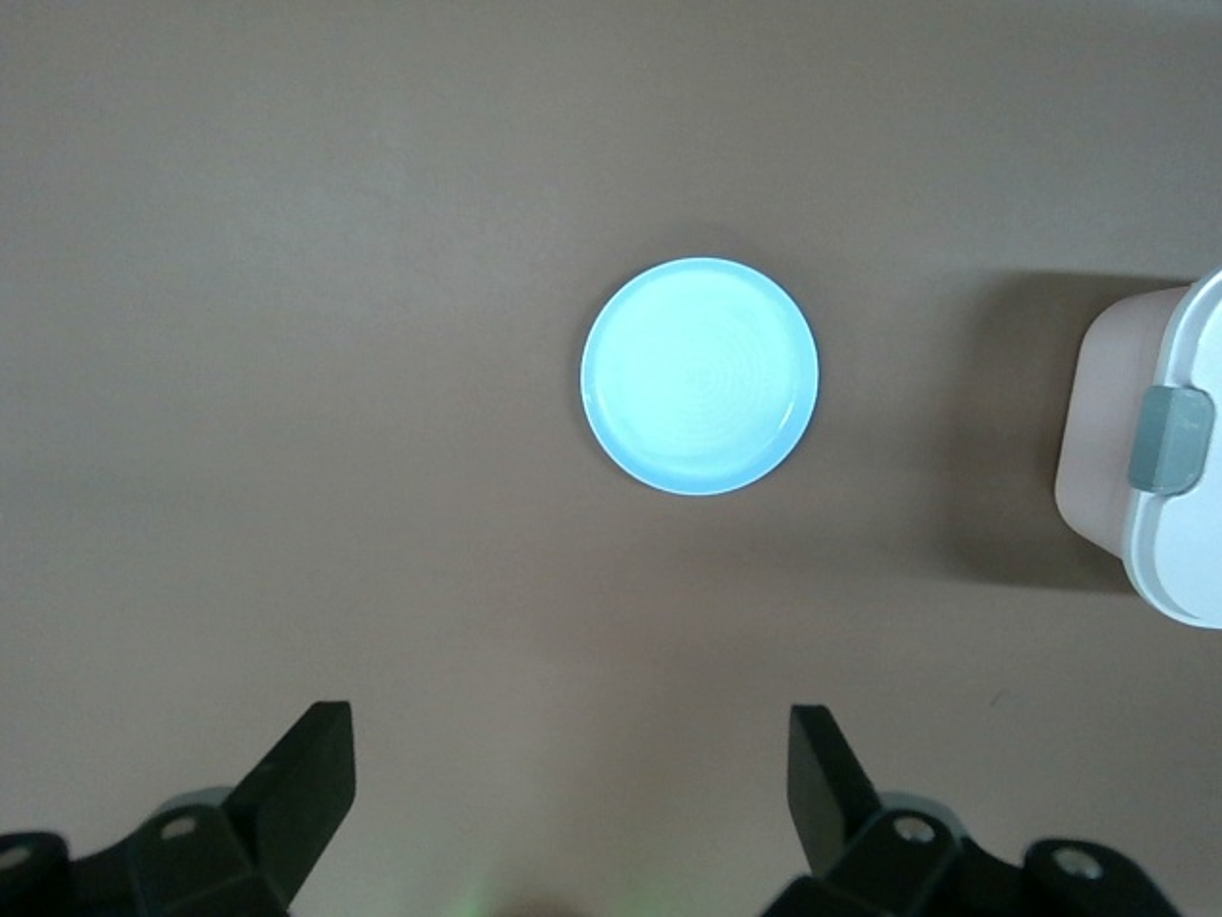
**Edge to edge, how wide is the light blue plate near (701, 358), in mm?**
186 mm

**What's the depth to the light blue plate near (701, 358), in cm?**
59.1 cm

